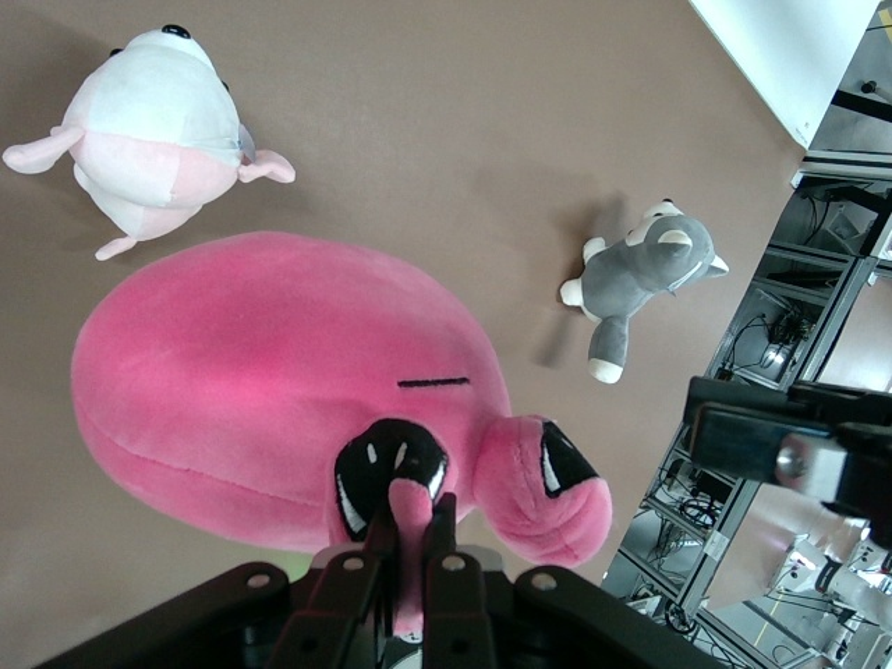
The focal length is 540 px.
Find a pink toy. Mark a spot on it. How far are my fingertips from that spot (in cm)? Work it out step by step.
Where the fingertips would meet: pixel (416, 544), depth ≈ 16.4 cm
Pink toy: pixel (273, 383), depth ≈ 19.4 cm
Forward = object depth - fingertip depth = 19.4 - 16.4 = 3.0 cm
Right of the fingertips ≈ -5.3 cm
Down from the fingertips ≈ -4.7 cm
Distance = √(forward² + right² + down²) = √(3.0² + (-5.3)² + (-4.7)²) = 7.7 cm
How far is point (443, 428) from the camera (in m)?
0.200
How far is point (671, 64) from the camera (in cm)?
78.5
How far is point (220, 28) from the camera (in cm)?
46.0
